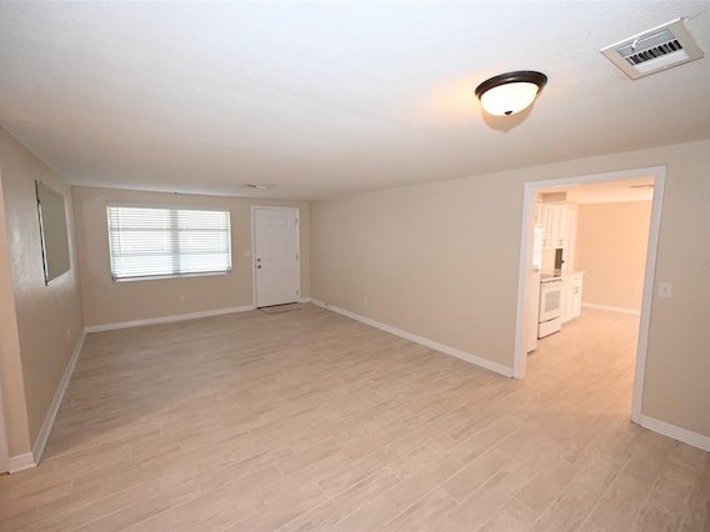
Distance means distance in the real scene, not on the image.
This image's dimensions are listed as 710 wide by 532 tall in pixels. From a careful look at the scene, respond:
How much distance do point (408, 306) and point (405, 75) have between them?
3787 mm

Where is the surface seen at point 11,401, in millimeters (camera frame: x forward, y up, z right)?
(2100, -914, -2311)

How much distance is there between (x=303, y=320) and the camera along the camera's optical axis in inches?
226

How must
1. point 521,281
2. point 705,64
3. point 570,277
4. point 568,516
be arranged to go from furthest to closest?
point 570,277 > point 521,281 > point 568,516 > point 705,64

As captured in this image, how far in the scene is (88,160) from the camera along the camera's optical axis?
9.84 feet

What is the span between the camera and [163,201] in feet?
17.5

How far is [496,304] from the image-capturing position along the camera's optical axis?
3696mm

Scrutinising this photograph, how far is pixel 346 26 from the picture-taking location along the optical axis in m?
1.05

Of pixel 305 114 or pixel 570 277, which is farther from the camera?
pixel 570 277

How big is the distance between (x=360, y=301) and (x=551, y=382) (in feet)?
10.4

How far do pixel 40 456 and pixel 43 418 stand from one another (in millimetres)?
318

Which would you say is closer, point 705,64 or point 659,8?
point 659,8

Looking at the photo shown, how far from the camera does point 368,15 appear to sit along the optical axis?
997mm

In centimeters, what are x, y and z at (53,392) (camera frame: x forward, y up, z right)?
(277, -113, -268)

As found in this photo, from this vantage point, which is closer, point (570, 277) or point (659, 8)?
point (659, 8)

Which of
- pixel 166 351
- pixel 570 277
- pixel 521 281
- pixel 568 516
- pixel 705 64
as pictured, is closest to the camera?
pixel 705 64

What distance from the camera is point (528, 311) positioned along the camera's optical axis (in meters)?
3.55

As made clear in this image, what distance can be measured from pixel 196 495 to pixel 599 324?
648cm

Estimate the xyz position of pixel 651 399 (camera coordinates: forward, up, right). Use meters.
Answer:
(2.66, -1.12, 2.49)

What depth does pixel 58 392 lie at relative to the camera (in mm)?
2915

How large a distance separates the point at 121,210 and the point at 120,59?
4.76 m

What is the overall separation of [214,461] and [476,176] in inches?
150

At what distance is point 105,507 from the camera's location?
1837 millimetres
